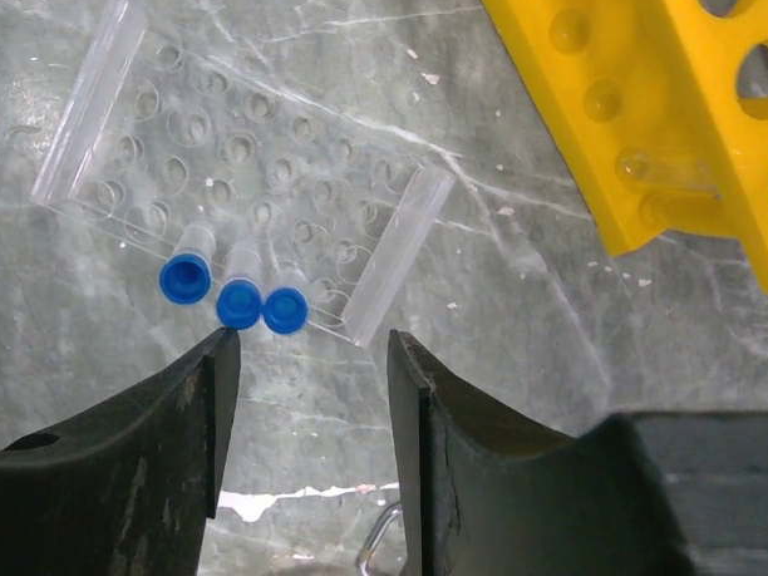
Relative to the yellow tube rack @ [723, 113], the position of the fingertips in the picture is lower.
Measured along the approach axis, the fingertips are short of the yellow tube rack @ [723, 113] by 5.1 centimeters.
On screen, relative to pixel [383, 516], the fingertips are higher.
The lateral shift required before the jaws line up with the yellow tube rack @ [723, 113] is 11.5 centimeters to the right.
